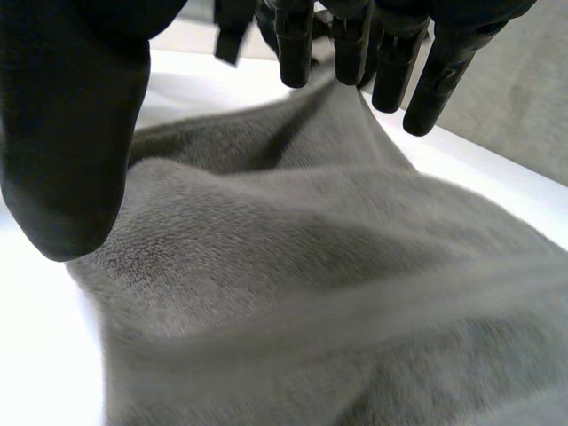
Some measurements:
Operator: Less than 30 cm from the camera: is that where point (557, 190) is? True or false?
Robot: False.
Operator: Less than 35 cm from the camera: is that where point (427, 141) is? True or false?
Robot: False.
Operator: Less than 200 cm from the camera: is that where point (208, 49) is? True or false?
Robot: True.
